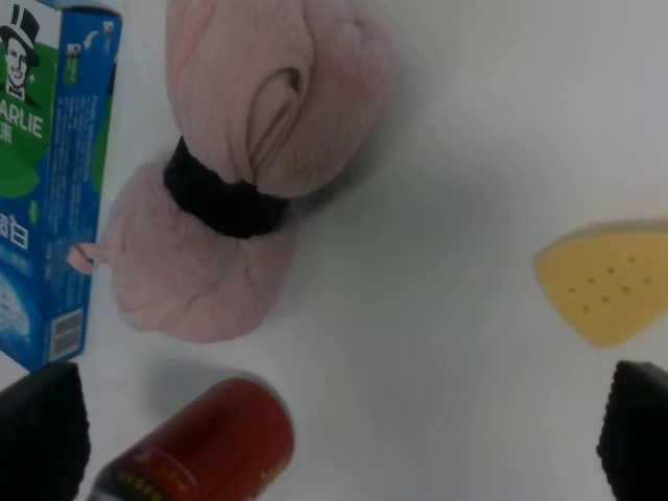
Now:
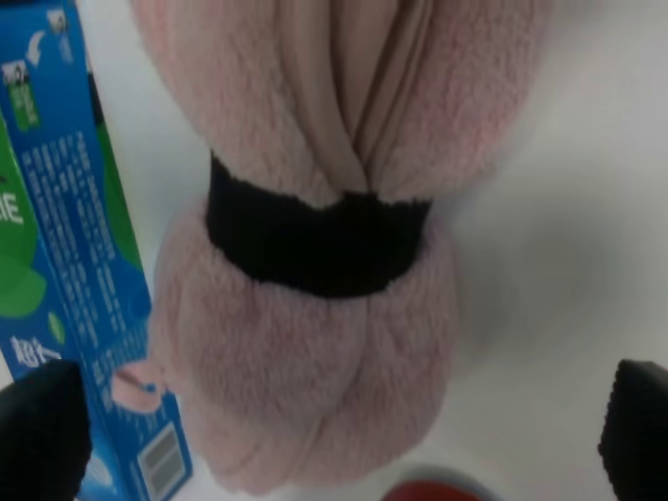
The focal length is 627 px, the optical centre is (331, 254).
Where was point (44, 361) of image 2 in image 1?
[13, 232]
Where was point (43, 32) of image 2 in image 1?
[97, 32]
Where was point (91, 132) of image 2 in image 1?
[102, 97]
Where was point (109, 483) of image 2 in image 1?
[25, 333]
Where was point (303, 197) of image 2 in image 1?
[220, 174]
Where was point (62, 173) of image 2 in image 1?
[76, 117]
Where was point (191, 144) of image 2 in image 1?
[165, 127]
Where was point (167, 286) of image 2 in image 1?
[130, 201]
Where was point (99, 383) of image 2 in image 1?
[47, 258]
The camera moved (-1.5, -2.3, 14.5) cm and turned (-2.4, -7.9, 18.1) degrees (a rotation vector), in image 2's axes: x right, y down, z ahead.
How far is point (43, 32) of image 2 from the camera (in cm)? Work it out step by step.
In image 1: (97, 32)
Lens distortion: small
Corrected for the turn = (97, 32) rotated by (2.4, 7.9, -18.1) degrees = (129, 82)
Shift in x = 129 - 43 = 86 px
Pixels from centre = 129 - 331 = -202 px
Depth = (focal length * move right - pixels from centre * move ahead) / shift = (627 * (-1.5) - (-202) * 14.5) / 86 = (-940.5 - (-2929)) / 86 = 1988.5 / 86 = 23.1 cm
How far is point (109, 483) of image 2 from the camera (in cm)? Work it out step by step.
In image 1: (25, 333)
Lens distortion: small
Corrected for the turn = (25, 333) rotated by (2.4, 7.9, -18.1) degrees = (159, 376)
Shift in y = 376 - 483 = -107 px
Pixels from centre = 376 - 254 = 122 px
Depth = (focal length * move down - pixels from centre * move ahead) / shift = (627 * (-2.3) - 122 * 14.5) / (-107) = (-1442.1 - 1769) / (-107) = -3211.1 / (-107) = 30.0 cm
